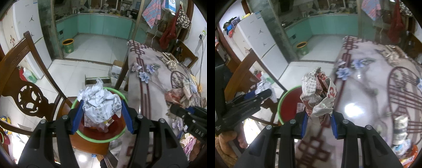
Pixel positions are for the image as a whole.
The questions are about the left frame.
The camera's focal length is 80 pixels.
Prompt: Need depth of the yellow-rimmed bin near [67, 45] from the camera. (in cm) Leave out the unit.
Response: 144.3

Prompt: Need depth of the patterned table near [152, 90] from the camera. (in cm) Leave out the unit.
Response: 29.2

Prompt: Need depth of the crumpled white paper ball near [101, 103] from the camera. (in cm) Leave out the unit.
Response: 10.7

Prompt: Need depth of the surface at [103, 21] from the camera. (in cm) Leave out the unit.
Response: 184.7

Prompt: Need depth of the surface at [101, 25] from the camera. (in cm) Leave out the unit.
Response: 198.8

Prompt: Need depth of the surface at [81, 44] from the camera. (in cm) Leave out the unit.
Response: 183.7

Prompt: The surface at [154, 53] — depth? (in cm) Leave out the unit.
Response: 50.0

